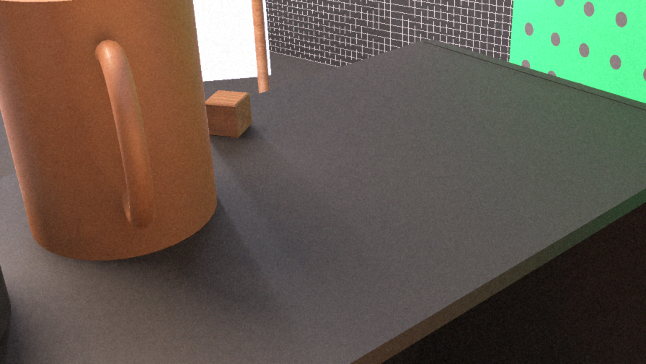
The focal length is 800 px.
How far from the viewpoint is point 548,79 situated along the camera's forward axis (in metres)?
0.512

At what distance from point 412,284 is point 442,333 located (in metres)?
0.381

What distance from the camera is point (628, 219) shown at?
499 millimetres

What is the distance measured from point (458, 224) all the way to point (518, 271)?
0.039 metres

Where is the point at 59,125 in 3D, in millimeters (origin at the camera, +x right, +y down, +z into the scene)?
(-105, -22, 319)

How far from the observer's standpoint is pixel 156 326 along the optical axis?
0.307 m

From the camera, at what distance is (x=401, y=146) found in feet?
1.430

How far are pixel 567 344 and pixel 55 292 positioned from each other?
383mm

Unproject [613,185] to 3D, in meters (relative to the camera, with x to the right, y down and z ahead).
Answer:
(0.141, 0.002, 0.388)

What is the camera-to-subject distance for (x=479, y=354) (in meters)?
0.659

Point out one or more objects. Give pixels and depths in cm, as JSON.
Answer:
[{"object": "cube", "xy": [228, 113], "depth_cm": 44.8}, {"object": "mug", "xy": [82, 130], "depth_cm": 32.0}]

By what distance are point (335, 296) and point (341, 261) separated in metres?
0.025

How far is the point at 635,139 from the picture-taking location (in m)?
0.432

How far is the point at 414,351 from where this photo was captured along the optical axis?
0.722m

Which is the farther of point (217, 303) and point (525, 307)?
point (525, 307)

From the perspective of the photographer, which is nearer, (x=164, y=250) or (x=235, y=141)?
(x=164, y=250)

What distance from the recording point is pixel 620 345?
1.765ft

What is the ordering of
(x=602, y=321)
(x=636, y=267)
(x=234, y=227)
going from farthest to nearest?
(x=602, y=321) > (x=636, y=267) > (x=234, y=227)
